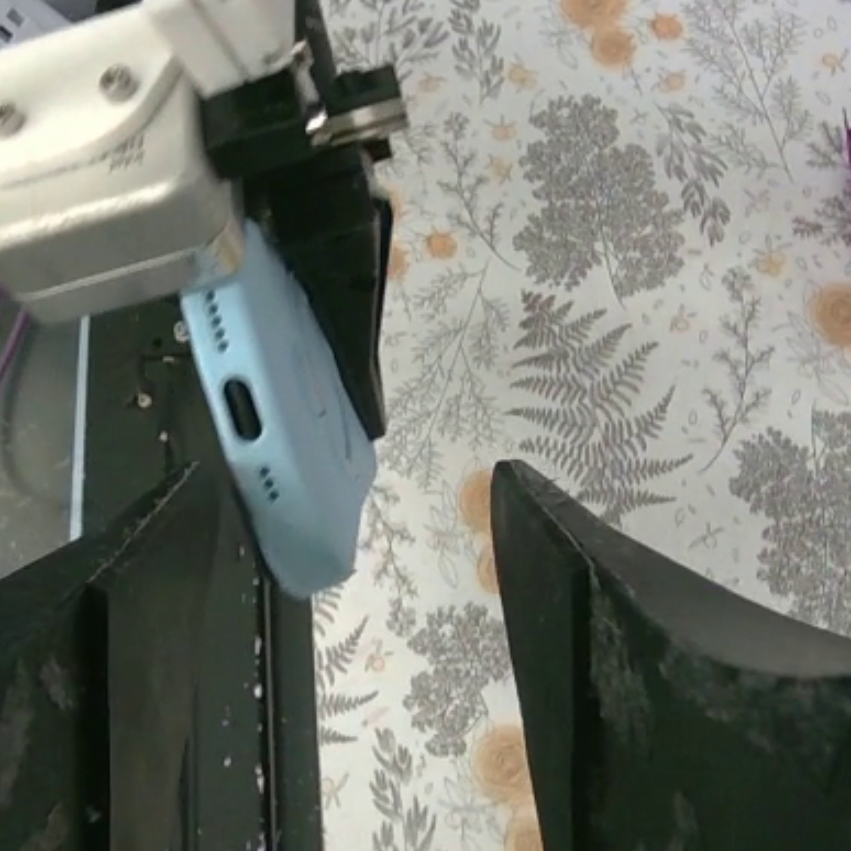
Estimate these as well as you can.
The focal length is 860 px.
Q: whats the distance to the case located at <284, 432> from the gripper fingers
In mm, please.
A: 15
